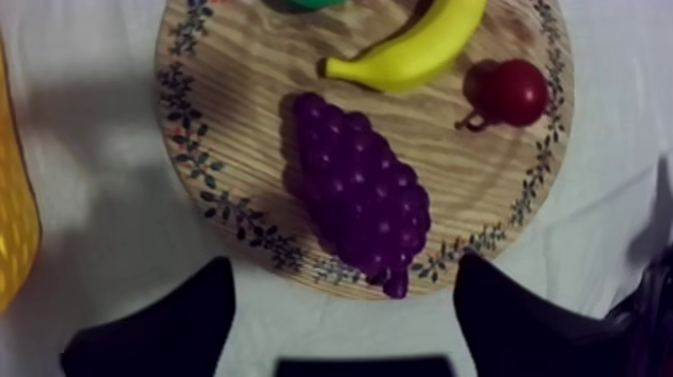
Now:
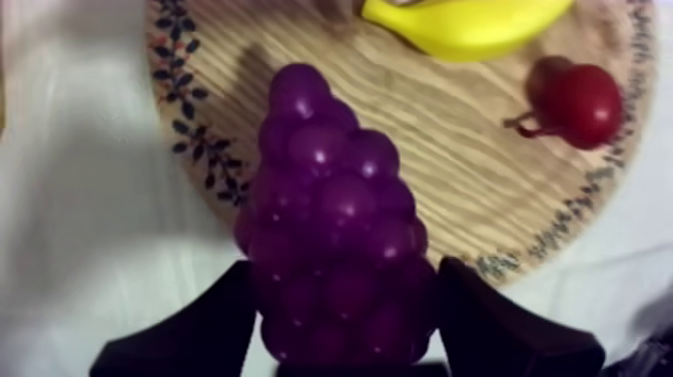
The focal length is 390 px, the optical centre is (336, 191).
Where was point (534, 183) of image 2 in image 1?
[495, 165]
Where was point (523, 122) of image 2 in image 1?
[471, 120]
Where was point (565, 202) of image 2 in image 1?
[526, 172]
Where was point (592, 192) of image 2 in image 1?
[545, 157]
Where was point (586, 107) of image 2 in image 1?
[517, 93]
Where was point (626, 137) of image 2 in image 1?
[559, 106]
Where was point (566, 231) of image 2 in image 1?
[534, 195]
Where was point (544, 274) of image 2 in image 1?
[529, 235]
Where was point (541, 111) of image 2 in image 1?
[481, 108]
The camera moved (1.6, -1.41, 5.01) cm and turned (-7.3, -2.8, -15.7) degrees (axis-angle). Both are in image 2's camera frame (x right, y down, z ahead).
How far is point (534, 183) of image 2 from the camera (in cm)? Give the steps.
Match in image 1: (495, 165)
Lens distortion: too large to triangulate
Depth ≈ 22.8 cm
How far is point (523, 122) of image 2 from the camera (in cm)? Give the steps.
Match in image 1: (471, 120)
Lens distortion: too large to triangulate
Depth ≈ 21.4 cm
